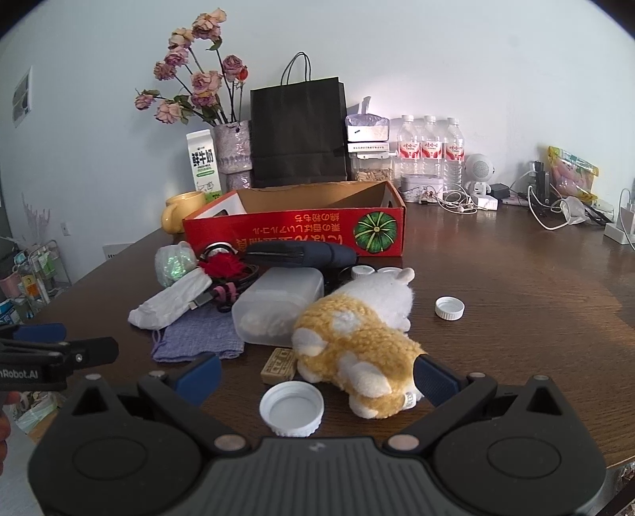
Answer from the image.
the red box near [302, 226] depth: 0.396 metres.
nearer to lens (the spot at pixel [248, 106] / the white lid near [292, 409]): The white lid near [292, 409].
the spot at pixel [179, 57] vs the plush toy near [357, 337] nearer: The plush toy near [357, 337].
